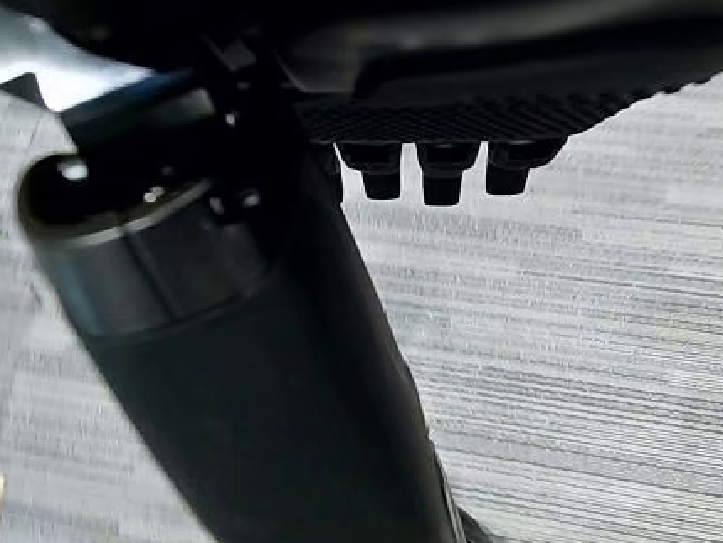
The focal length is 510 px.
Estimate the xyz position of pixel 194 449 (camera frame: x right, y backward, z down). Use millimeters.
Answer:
(-20, -62, 21)

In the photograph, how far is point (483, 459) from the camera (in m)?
0.585

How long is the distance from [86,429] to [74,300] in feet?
2.434

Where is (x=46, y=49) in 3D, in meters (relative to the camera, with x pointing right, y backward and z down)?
(-0.031, -0.055, -0.022)

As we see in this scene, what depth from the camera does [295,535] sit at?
0.227ft

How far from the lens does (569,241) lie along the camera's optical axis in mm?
647

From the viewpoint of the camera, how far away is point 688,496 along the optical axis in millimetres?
528

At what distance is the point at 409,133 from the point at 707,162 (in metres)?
0.732

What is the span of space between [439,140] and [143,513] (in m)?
0.703

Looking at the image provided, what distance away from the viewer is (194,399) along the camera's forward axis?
0.191ft

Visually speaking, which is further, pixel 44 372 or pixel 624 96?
pixel 44 372

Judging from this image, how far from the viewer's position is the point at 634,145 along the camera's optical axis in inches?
26.22

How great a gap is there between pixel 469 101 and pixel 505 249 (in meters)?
0.621

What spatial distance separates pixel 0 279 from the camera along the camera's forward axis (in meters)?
0.787

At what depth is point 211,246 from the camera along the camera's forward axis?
5.3cm

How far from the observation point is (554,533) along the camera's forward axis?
0.544 metres

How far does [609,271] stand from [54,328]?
753 mm

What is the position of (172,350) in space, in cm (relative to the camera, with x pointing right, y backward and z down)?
(-2.0, -5.6, 0.8)

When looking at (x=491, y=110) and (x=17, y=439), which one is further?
(x=17, y=439)

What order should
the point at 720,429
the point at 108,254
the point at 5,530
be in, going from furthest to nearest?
the point at 5,530, the point at 720,429, the point at 108,254

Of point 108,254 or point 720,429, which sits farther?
point 720,429

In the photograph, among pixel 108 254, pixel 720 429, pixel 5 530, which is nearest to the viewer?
pixel 108 254

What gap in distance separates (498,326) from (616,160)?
0.280 metres
